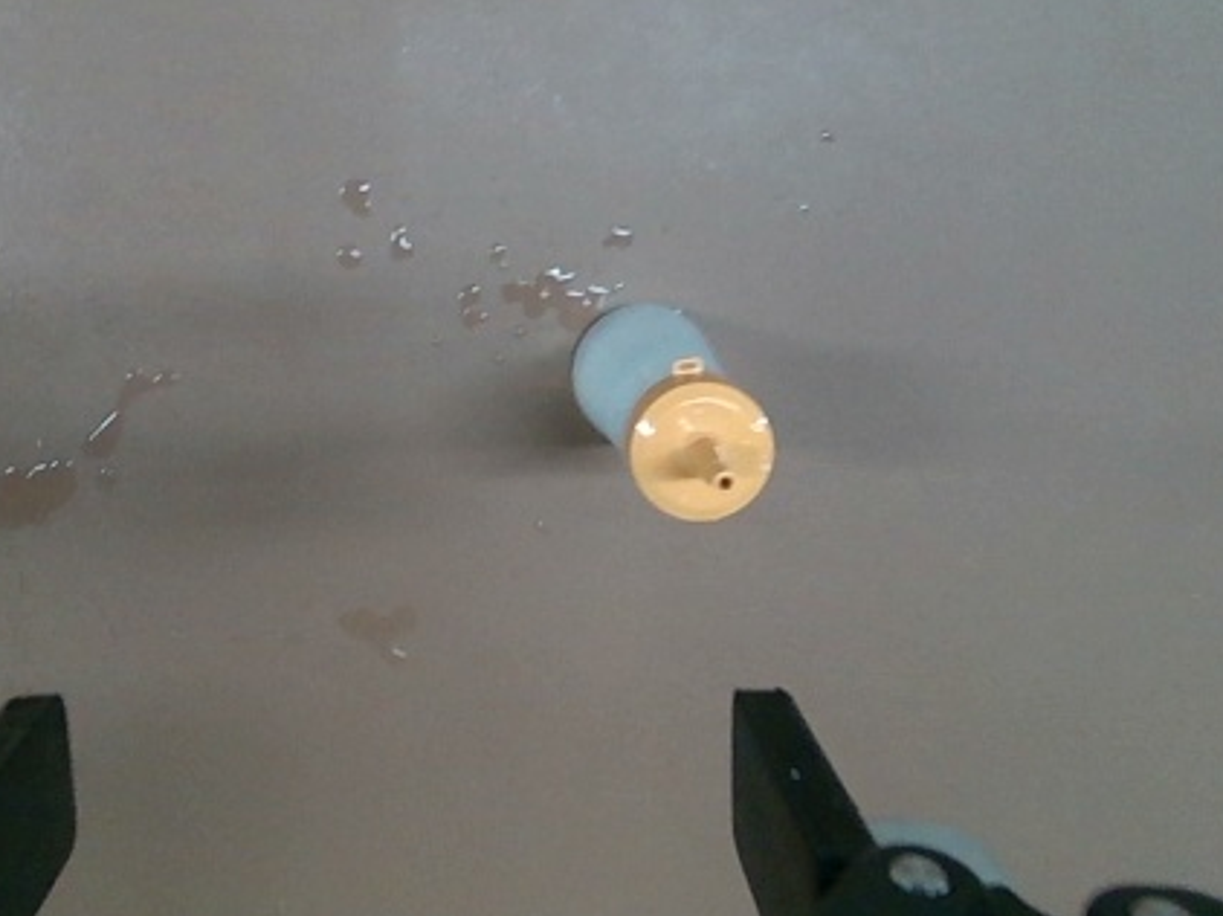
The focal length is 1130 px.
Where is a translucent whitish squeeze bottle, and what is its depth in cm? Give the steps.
Position in the image: (694, 436)
Opposite edges: (624, 450), (719, 375)
Span in the image = sqrt((719 - 624)^2 + (450 - 375)^2) = 121 px
Actual span: about 4.5 cm
Depth = focal length * actual span / span in the image = 1130 * 4.5 / 121 = 42.0 cm
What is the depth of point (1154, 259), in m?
0.563
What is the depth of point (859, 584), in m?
0.584
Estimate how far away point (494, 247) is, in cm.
56.4
